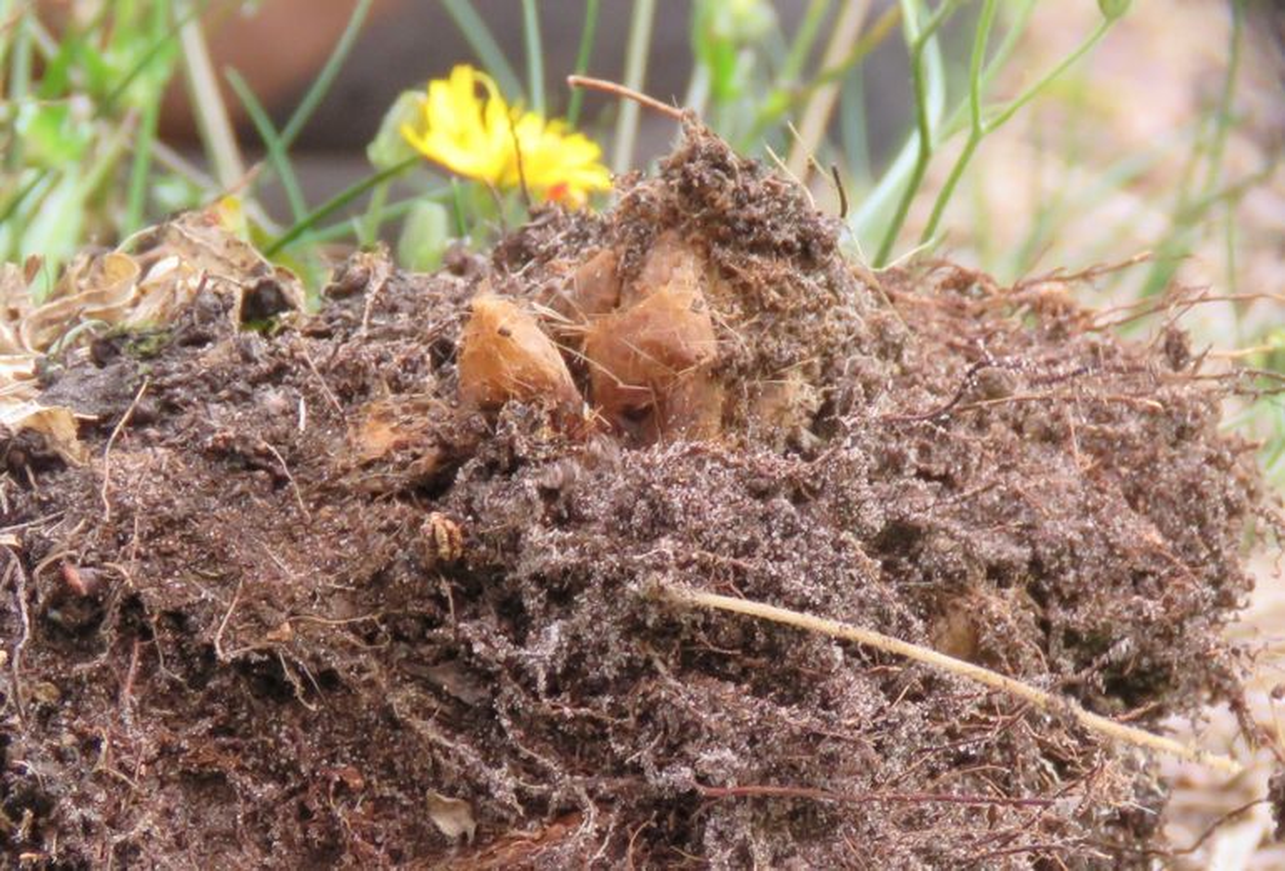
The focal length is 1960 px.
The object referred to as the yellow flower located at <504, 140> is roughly 3 cm long.
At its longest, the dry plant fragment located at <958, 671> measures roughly 6 cm.
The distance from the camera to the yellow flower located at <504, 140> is 29 cm.
